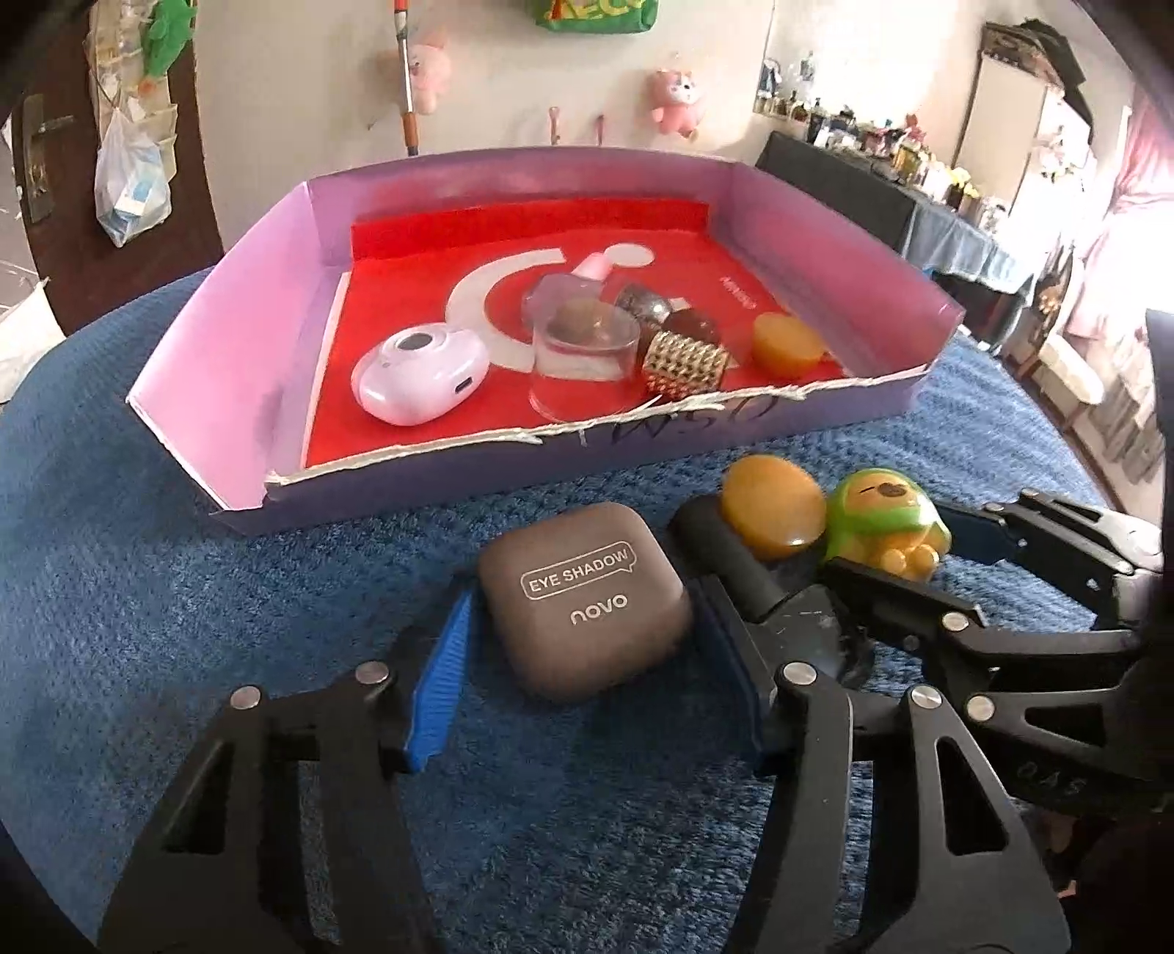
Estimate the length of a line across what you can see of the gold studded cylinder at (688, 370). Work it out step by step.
Actual span ≈ 3.0 cm
Endpoints: (644, 358), (721, 379)
Span in the image = √((721 − 644)² + (379 − 358)²) = 80 px
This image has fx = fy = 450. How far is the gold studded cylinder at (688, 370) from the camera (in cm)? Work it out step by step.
Depth = focal length × actual span ÷ span in the image = 450 × 3.0 ÷ 80 = 16.9 cm
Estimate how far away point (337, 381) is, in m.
0.176
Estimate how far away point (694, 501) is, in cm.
13.4
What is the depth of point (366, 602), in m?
0.117
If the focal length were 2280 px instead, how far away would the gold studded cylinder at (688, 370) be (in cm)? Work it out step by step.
Depth = focal length × actual span ÷ span in the image = 2280 × 3.0 ÷ 80 = 85.5 cm
